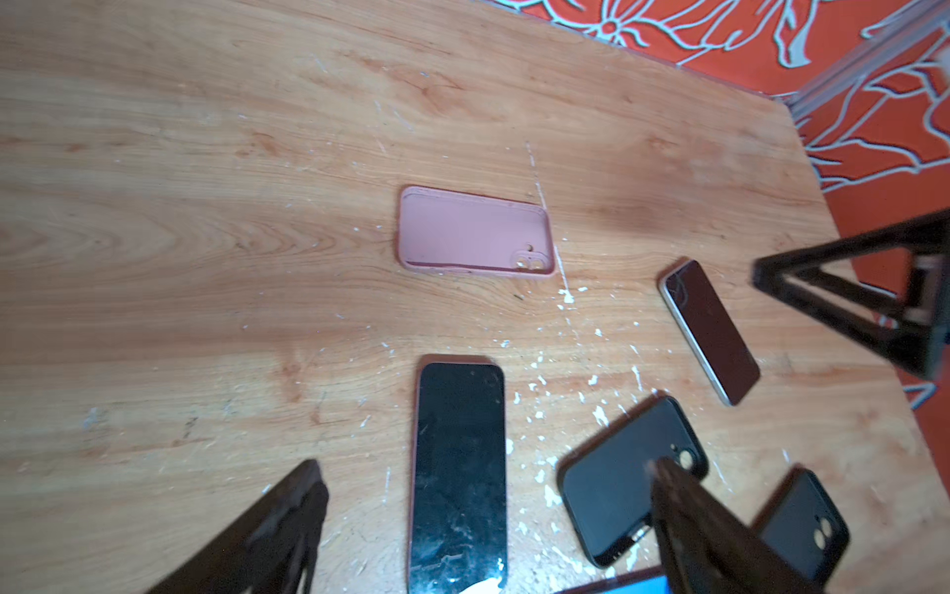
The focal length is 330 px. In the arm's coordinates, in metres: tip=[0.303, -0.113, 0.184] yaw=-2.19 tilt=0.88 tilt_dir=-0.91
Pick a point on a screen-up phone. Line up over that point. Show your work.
Screen-up phone: at (459, 473)
Going straight down, the gripper lands at: (403, 444)
Error right in the image ~ 0.041 m
Error up in the image ~ -0.019 m
Image right, in the arm's axes = (cos(yaw), sin(yaw)) = (cos(-2.19), sin(-2.19)) = (-0.580, -0.814)
Image up, in the arm's axes = (-sin(yaw), cos(yaw)) = (0.814, -0.580)
Move = error right * image right + error up * image up = 0.041 * (-0.580, -0.814) + (-0.019) * (0.814, -0.580) = (-0.039, -0.022) m
Target = tip + move = (0.303, -0.113) + (-0.039, -0.022) = (0.264, -0.135) m
Distance to move = sqrt((-0.039)**2 + (-0.022)**2) = 0.045 m
Lined up before moving (within 0.02 m)? 0.045 >= 0.02, so no
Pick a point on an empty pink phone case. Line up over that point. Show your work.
Empty pink phone case: at (473, 231)
Going straight down, the gripper lands at: (403, 444)
Error right in the image ~ 0.052 m
Error up in the image ~ 0.172 m
Image right, in the arm's axes = (cos(yaw), sin(yaw)) = (cos(-2.19), sin(-2.19)) = (-0.580, -0.814)
Image up, in the arm's axes = (-sin(yaw), cos(yaw)) = (0.814, -0.580)
Move = error right * image right + error up * image up = 0.052 * (-0.580, -0.814) + 0.172 * (0.814, -0.580) = (0.110, -0.142) m
Target = tip + move = (0.303, -0.113) + (0.110, -0.142) = (0.413, -0.255) m
Distance to move = sqrt(0.110**2 + (-0.142)**2) = 0.180 m
Lined up before moving (within 0.02 m)? 0.180 >= 0.02, so no
